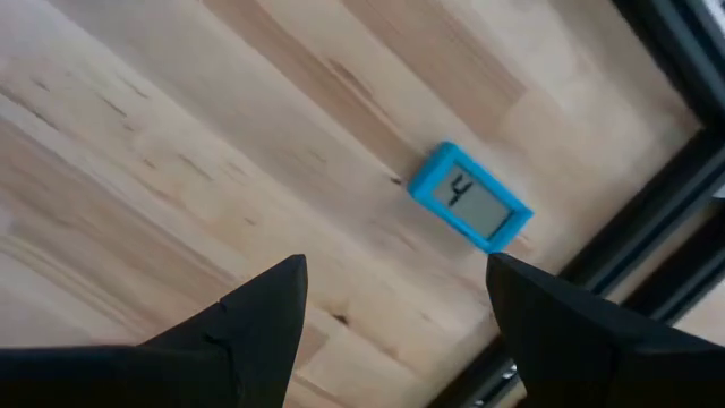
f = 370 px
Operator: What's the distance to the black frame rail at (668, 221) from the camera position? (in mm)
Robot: 209
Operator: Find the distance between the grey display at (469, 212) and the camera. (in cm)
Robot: 19.8
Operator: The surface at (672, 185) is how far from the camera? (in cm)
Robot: 21.0
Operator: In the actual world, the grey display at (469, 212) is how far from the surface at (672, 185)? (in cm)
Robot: 12.2
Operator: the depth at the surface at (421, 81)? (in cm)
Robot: 18.6
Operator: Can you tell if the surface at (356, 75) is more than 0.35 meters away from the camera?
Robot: no
